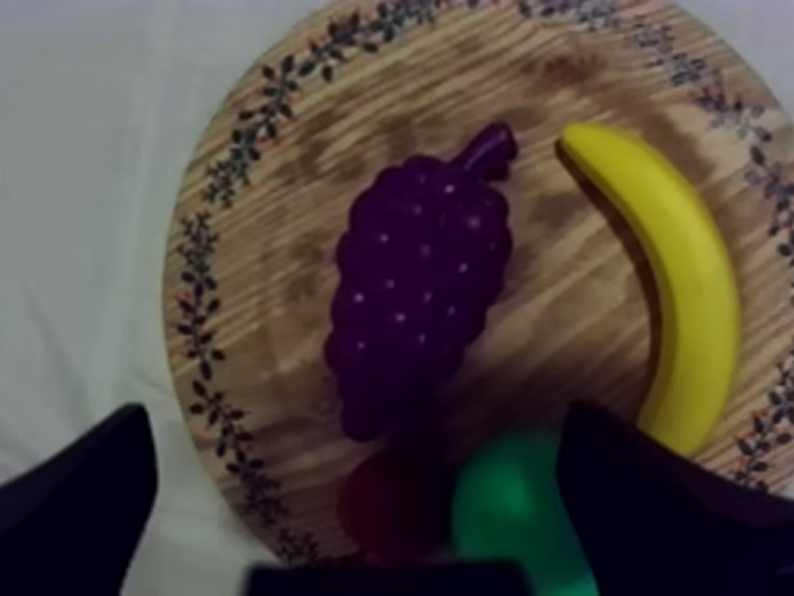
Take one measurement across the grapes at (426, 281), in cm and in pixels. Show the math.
Actual span ≈ 6.5 cm
Opposite edges: (338, 271), (500, 291)
Span in the image = √((500 - 338)² + (291 - 271)²) = 163 px
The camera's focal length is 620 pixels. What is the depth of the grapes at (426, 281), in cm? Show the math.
Depth = focal length × actual span / span in the image = 620 × 6.5 / 163 = 24.7 cm
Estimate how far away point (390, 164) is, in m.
0.281
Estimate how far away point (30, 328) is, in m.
0.351
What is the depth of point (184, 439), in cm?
31.9
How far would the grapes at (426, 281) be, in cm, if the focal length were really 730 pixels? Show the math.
Depth = focal length × actual span / span in the image = 730 × 6.5 / 163 = 29.1 cm
